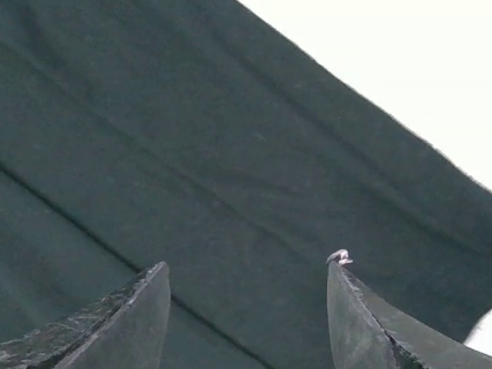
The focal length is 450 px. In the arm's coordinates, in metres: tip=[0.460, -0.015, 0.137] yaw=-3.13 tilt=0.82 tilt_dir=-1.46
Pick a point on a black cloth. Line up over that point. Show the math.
Black cloth: pixel (98, 120)
Where the gripper would land: (277, 238)
Error right in the picture ≈ -0.107 m
Error up in the picture ≈ 0.070 m
Picture right, in the arm's axes = (cos(yaw), sin(yaw)) = (cos(-3.13), sin(-3.13)) = (-1.000, -0.012)
Picture up, in the arm's axes = (-sin(yaw), cos(yaw)) = (0.012, -1.000)
Move = error right × picture right + error up × picture up = -0.107 × (-1.000, -0.012) + 0.070 × (0.012, -1.000) = (0.108, -0.069) m
Goal = tip + move = (0.460, -0.015) + (0.108, -0.069) = (0.568, -0.084) m
Length of the move = √(0.108² + (-0.069)²) = 0.128 m
Lined up before the move (within 0.02 m)? 0.128 ≥ 0.02, so no
